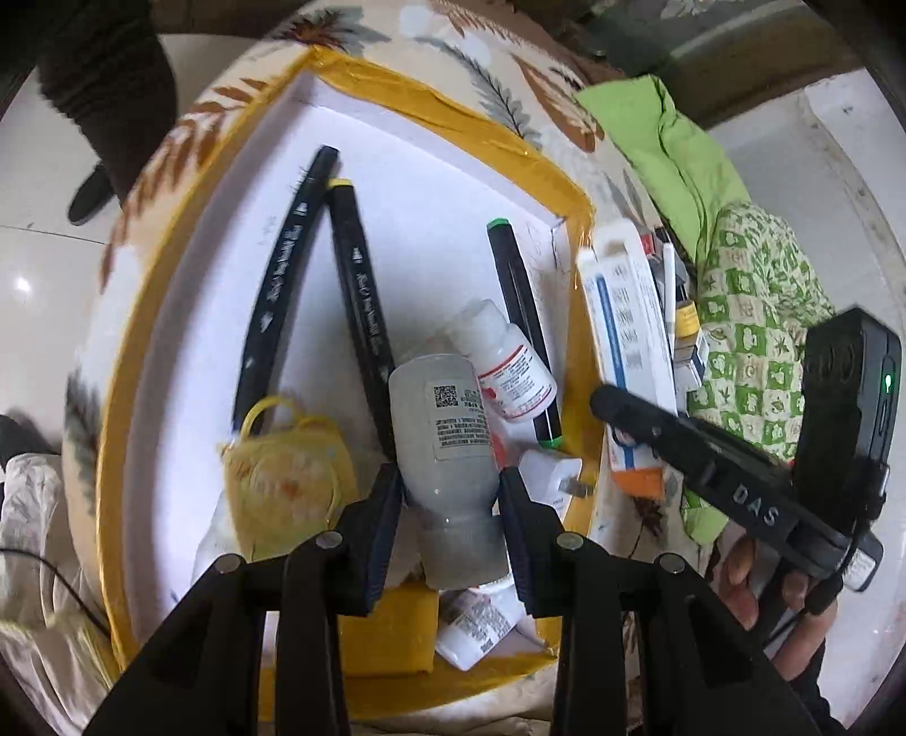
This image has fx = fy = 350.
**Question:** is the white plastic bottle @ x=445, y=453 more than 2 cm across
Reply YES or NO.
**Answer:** YES

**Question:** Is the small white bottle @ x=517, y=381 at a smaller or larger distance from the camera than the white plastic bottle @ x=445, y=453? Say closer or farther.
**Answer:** Farther

